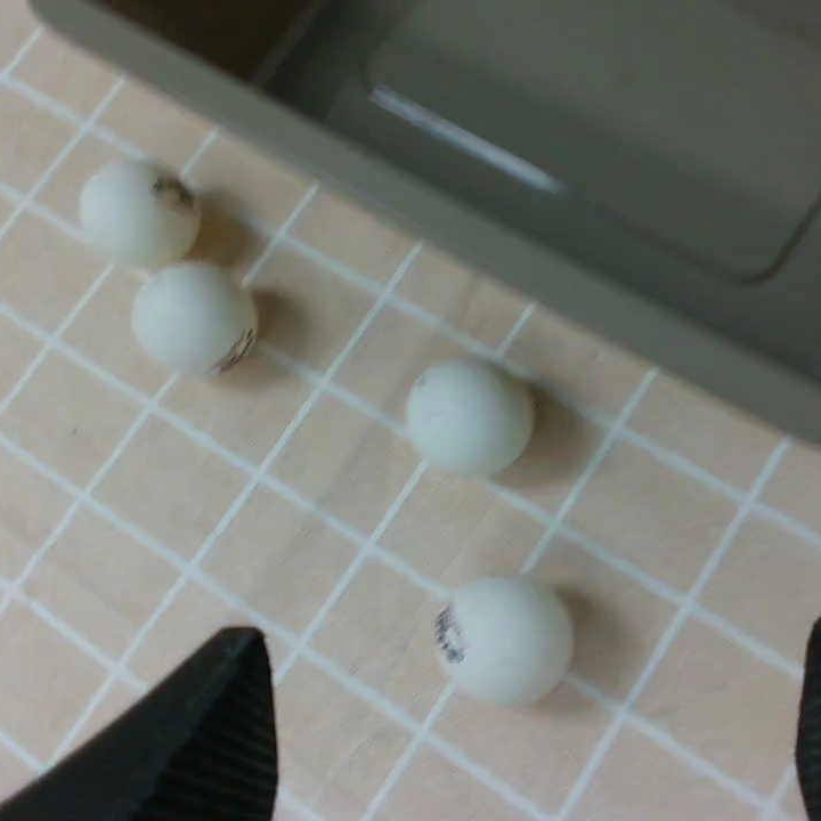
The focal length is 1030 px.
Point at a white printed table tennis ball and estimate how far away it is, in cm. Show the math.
Pixel: (504, 625)
Endpoints: (437, 641), (572, 641)
Size in the image = 572 - 437 = 135 px
Real size: about 3.9 cm
Depth = focal length * real size / size in the image = 1030 * 3.9 / 135 = 29.8 cm
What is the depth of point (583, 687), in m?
0.32
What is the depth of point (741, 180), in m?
0.36
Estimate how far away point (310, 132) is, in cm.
28.5
